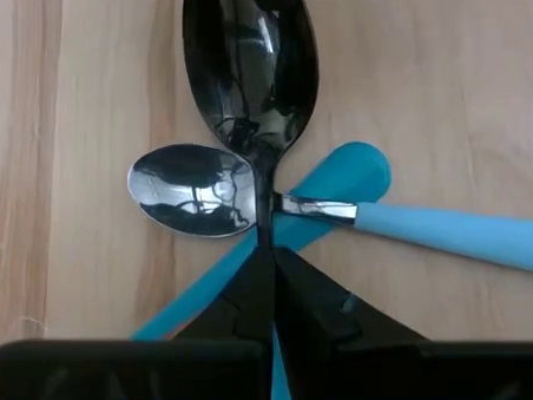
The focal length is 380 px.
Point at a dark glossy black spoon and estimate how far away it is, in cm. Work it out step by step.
Location: (250, 53)
Endpoints: (203, 117), (313, 109)
Size in pixels = sqrt((313 - 203)^2 + (117 - 109)^2) = 110 px
Real size: about 3.4 cm
Distance from the camera = focal length * real size / size in pixels = 380 * 3.4 / 110 = 11.7 cm
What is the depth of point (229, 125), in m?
0.120
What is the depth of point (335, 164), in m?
0.120
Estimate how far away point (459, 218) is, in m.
0.109
